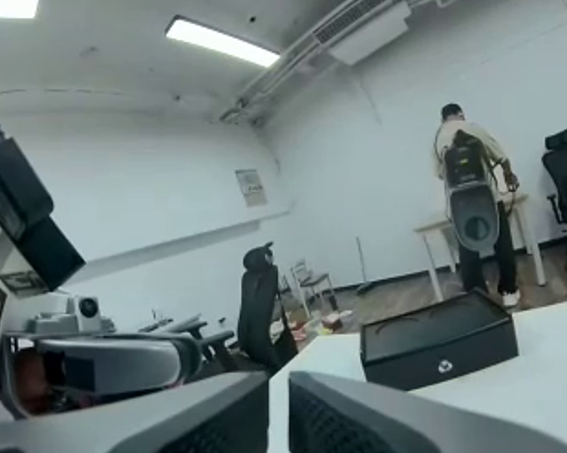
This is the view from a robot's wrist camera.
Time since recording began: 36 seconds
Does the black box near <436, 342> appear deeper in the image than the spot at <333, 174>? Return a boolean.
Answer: False
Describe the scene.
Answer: A room with white walls and bright ceiling lights is seen from a low, tilted angle, with the gripper along the bottom edge. A black case with a round silver latch sits on a white surface in front. Farther back, a person wearing a backpack-like device stands at a light wooden table, and assorted items lie on the floor near a chair.
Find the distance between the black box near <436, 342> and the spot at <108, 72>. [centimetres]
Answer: The vector from the black box near <436, 342> to the spot at <108, 72> has a length of 323 centimeters.
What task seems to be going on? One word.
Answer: Unclear
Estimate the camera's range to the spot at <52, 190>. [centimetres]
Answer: In this image, the depth of the spot at <52, 190> is roughly 204 centimeters.
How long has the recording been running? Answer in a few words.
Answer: 36 seconds
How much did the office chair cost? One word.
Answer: Unknown
